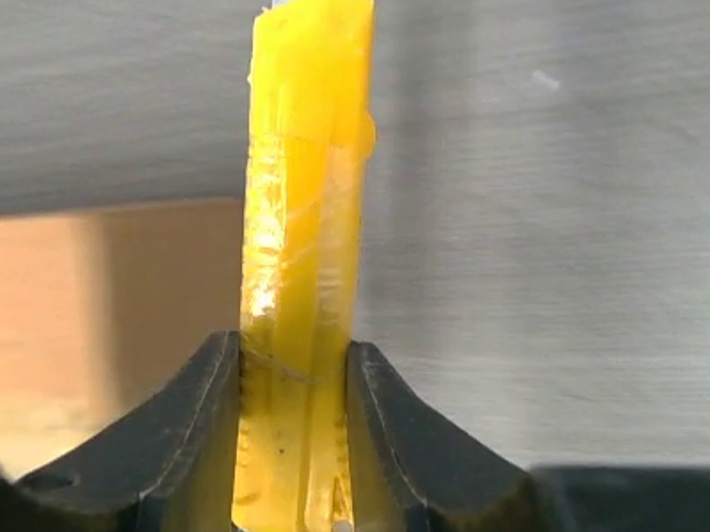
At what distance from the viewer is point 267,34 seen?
0.133m

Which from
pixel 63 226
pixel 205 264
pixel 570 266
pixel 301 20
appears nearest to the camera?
pixel 301 20

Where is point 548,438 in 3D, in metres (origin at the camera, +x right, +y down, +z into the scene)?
(0.065, 0.058, 0.237)

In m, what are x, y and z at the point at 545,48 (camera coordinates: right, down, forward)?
(0.060, -0.069, 0.225)

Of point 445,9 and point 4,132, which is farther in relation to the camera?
point 4,132

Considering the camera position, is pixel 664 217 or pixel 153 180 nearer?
pixel 664 217

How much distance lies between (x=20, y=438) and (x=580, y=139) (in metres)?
0.188

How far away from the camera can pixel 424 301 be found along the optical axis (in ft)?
0.801

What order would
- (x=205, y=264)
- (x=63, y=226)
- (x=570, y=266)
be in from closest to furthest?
(x=63, y=226) < (x=205, y=264) < (x=570, y=266)

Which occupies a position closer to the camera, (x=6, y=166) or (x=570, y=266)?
(x=570, y=266)

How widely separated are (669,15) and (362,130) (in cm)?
13.1

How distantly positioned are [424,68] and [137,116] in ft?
0.370

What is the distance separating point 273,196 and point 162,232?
6.5 centimetres

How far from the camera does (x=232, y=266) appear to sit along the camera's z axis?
225 mm

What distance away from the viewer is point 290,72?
5.18 inches

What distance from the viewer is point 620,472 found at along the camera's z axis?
35 mm

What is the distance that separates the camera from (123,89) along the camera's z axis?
0.879ft

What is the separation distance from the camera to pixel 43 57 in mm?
276

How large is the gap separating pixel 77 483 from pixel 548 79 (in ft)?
0.649

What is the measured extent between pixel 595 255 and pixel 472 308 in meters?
0.043

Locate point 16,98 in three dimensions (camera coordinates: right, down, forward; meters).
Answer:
(-0.142, -0.070, 0.282)

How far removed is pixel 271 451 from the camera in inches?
5.58

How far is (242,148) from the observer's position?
0.257 metres
